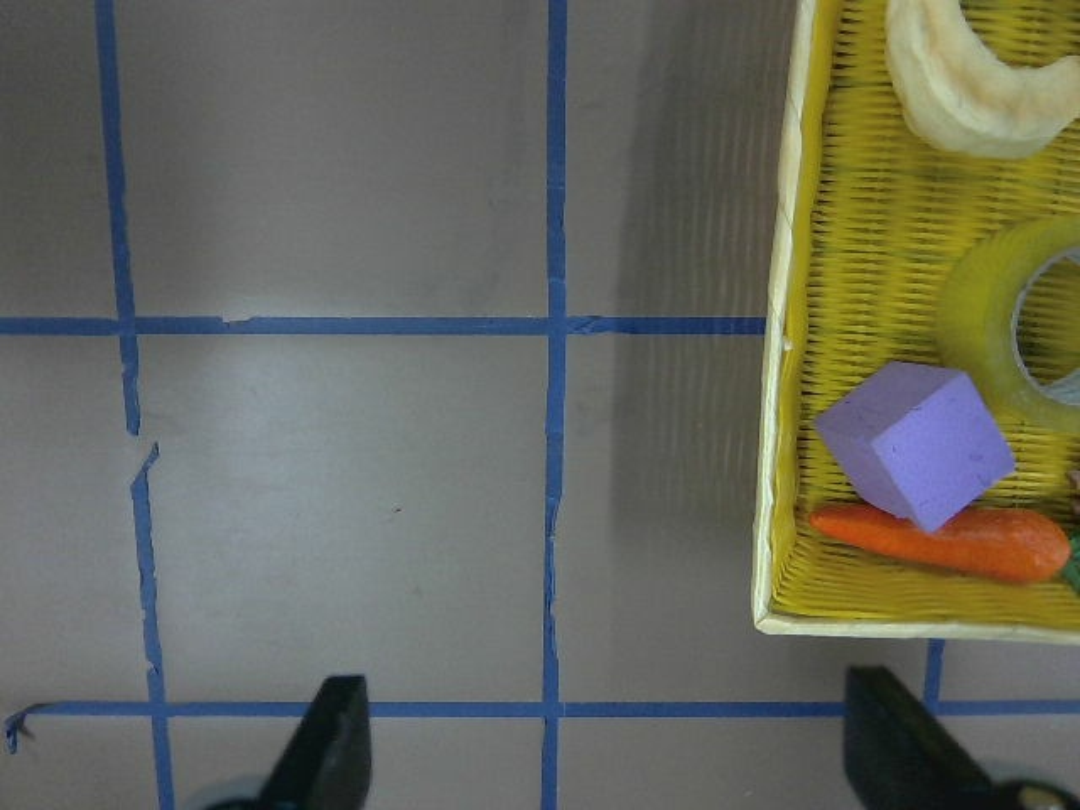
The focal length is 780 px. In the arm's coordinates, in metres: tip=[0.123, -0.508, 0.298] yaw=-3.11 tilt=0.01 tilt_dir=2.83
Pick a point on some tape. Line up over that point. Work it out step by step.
Tape: at (984, 294)
Going straight down, the gripper lands at: (561, 451)
Gap right in the picture ≈ 0.215 m
Gap up in the picture ≈ 0.083 m
Picture right, in the arm's axes = (cos(yaw), sin(yaw)) = (cos(-3.11), sin(-3.11)) = (-1.000, -0.032)
Picture up, in the arm's axes = (-sin(yaw), cos(yaw)) = (0.032, -1.000)
Move = gap right × picture right + gap up × picture up = 0.215 × (-1.000, -0.032) + 0.083 × (0.032, -1.000) = (-0.212, -0.090) m
Target = tip + move = (0.123, -0.508) + (-0.212, -0.090) = (-0.089, -0.598) m
Distance to move = √((-0.212)² + (-0.090)²) = 0.230 m
Lined up to begin with (within 0.02 m)? 0.230 ≥ 0.02, so no
